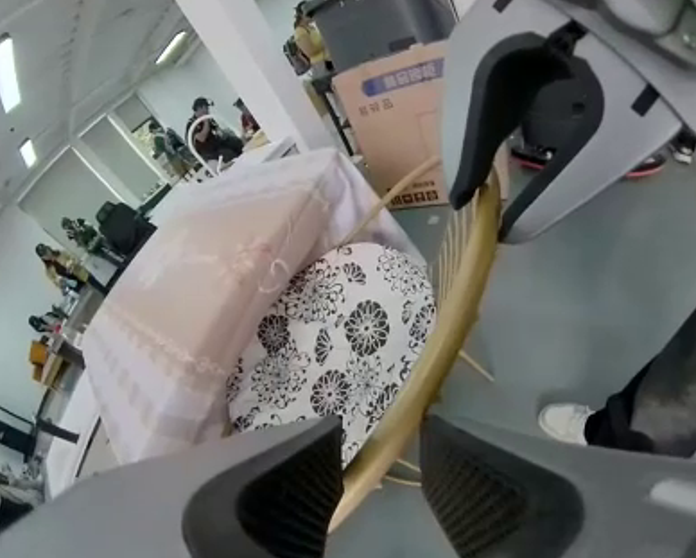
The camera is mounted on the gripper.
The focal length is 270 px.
> What is the distance between the camera and the surface at (411,232) (centimetres)? Return JSON.
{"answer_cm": 121.7}
> Of the surface at (621,347) and the surface at (458,117), which is a longer way from the camera? Return JSON.
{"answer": "surface at (621,347)"}
> The surface at (451,126) vs the surface at (456,392): is the first one nearer the camera? Return JSON.
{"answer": true}
> what is distance of the surface at (261,223) to the camera
Measure in centimetres. Return JSON.
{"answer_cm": 43.8}
> Looking at this photo, what's the depth of the surface at (443,219) (centimetres)? Return JSON.
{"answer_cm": 116.5}
